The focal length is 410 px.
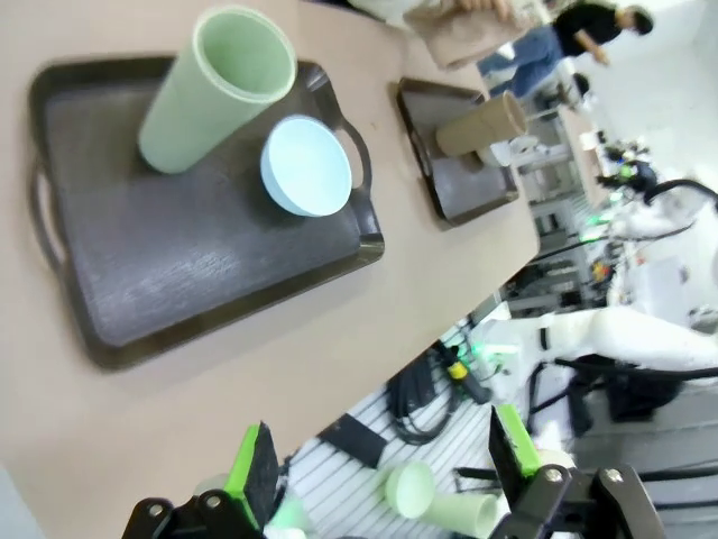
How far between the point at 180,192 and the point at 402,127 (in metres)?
0.431

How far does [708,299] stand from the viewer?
9.450 ft

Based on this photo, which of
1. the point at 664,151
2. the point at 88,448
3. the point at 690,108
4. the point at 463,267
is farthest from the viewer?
the point at 664,151

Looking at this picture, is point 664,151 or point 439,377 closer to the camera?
point 439,377

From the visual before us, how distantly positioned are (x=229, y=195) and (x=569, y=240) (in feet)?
7.242

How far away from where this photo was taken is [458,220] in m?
0.708

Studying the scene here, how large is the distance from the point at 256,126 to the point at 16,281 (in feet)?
1.024

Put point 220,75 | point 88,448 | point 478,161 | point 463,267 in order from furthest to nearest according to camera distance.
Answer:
1. point 478,161
2. point 463,267
3. point 220,75
4. point 88,448

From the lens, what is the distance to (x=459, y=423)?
89.9 cm

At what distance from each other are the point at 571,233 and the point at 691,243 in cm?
213.5

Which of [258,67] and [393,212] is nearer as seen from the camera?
[258,67]

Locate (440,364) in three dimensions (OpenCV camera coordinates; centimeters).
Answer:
(18.1, 19.7, 87.3)

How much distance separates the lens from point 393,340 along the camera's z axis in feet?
1.850

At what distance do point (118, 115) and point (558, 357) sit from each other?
97.5 centimetres

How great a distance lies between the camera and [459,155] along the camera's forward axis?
31.45 inches

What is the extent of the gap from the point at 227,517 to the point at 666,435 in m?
3.983

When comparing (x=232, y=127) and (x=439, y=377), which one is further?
(x=439, y=377)

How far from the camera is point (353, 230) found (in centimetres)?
53.7

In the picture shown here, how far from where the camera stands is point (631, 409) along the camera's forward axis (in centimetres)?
222.2

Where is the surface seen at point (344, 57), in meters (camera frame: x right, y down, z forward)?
(-0.021, -0.349, 0.595)

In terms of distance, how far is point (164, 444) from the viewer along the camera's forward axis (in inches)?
12.62

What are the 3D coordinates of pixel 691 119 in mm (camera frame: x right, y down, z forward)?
(3299, -1536, 2850)

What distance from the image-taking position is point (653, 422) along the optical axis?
2.752 m
